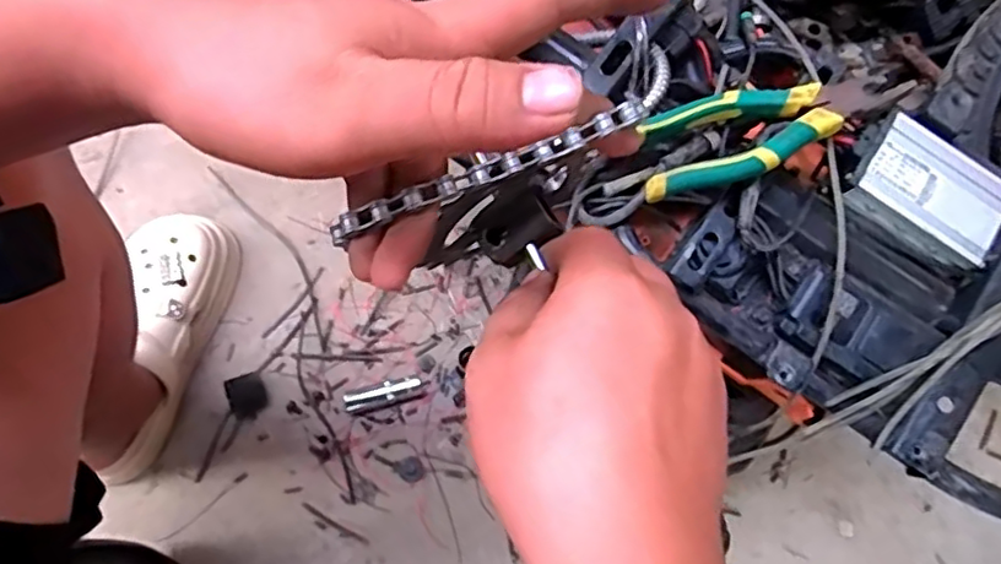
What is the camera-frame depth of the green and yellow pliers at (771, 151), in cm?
46.6
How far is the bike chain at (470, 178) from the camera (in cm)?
26.1
